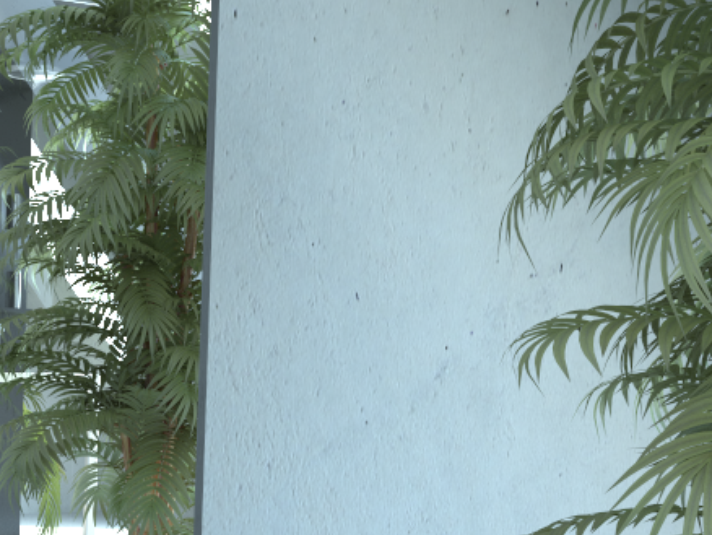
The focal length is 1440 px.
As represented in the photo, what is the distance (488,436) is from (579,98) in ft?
3.87

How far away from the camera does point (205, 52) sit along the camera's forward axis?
7.99ft

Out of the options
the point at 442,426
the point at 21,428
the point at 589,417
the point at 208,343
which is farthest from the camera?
the point at 589,417

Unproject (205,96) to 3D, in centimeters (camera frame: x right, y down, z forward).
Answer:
(-25, -28, 243)

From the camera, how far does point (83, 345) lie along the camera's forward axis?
2307 millimetres

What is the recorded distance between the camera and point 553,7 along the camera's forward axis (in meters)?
2.80

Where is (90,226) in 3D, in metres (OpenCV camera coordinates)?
(-0.43, -0.07, 2.32)

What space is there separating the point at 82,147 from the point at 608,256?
3.58 feet

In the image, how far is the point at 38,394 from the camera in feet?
7.43

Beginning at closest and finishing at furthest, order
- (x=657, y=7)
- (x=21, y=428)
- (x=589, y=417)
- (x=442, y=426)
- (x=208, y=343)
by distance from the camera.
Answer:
(x=657, y=7) < (x=21, y=428) < (x=208, y=343) < (x=442, y=426) < (x=589, y=417)

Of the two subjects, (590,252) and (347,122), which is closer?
(347,122)

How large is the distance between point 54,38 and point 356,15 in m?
0.56

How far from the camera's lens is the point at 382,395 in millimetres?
2581

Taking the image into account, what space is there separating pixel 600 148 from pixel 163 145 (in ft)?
3.33

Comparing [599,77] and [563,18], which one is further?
[563,18]

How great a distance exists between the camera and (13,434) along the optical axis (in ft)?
7.35

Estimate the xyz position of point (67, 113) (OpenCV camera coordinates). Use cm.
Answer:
(-46, -25, 230)

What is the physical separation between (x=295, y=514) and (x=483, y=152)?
760 millimetres

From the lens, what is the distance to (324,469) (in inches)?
99.0

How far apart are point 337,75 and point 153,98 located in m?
0.35

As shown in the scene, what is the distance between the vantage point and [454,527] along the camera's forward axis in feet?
8.71

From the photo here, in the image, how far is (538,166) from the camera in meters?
1.75

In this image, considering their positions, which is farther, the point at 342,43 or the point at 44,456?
the point at 342,43
